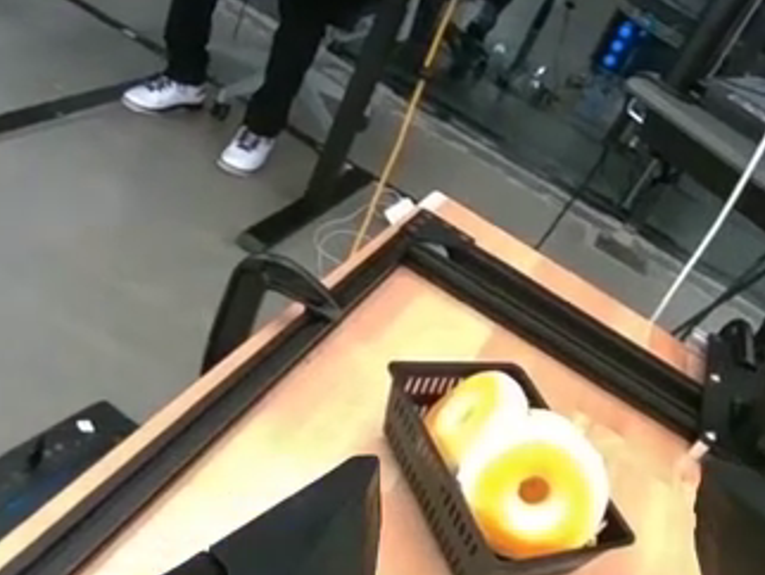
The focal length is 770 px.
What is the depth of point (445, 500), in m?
0.454
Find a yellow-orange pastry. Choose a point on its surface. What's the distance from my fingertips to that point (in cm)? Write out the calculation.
Where the fingertips would meet: at (534, 492), depth: about 11.0 cm
Yellow-orange pastry: at (533, 476), depth: about 44.1 cm
Ahead = object depth - fingertip depth = 44.1 - 11.0 = 33.1 cm
Right of the fingertips: about 3.0 cm
Down from the fingertips: about 4.9 cm
Total distance = sqrt(ahead^2 + right^2 + down^2) = sqrt(33.1^2 + 3.0^2 + 4.9^2) = 33.6 cm
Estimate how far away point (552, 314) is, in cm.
72.9
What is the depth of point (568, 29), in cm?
365.0
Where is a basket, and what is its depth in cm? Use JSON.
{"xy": [485, 573], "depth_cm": 43.1}
